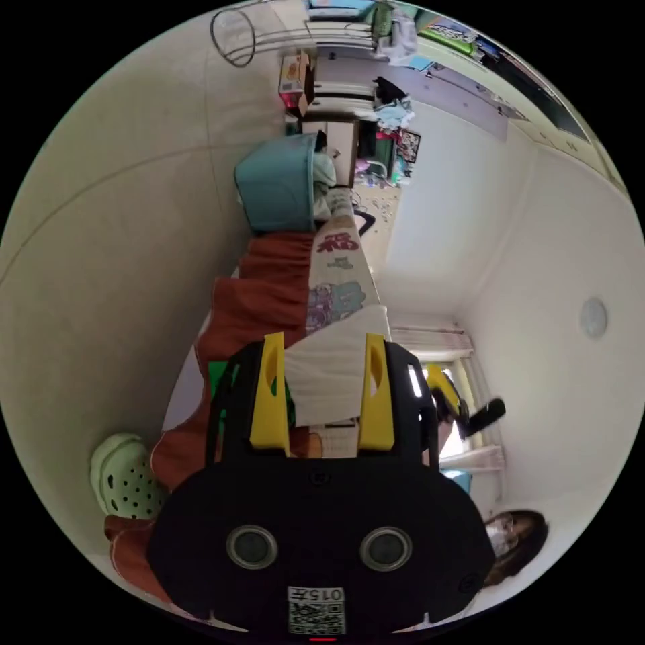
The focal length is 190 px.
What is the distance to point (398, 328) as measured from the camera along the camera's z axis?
2542 millimetres

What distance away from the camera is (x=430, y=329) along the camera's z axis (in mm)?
2539

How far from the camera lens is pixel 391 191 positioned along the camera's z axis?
58.38 inches

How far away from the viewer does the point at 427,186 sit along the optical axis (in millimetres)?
1445

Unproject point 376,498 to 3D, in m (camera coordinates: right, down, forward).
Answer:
(0.014, 0.047, 0.040)

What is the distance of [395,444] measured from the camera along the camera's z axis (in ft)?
0.197

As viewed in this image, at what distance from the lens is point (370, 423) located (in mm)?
68

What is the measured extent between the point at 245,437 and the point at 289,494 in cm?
2.9

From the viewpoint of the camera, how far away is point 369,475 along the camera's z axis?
0.046m

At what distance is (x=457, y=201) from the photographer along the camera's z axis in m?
1.503

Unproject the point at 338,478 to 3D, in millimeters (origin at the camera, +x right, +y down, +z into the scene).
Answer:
(4, 43, 45)

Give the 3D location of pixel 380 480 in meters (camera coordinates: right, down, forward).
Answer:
(0.016, 0.044, 0.044)

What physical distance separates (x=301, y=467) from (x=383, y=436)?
3.2 cm

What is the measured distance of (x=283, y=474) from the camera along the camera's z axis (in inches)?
1.80

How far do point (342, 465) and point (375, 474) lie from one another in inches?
0.41
